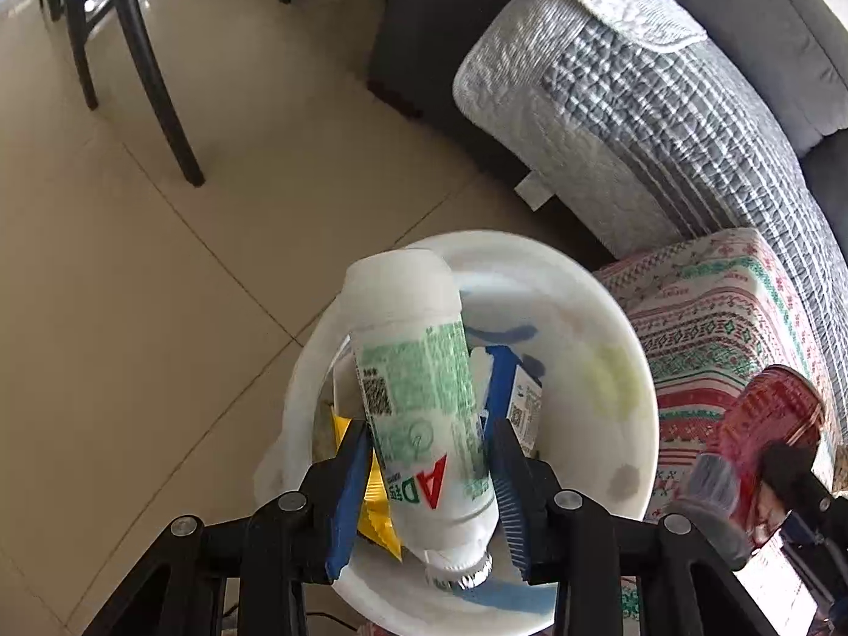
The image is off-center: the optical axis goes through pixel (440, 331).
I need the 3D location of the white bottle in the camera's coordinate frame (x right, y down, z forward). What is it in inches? (-0.4, -0.4, 4.2)
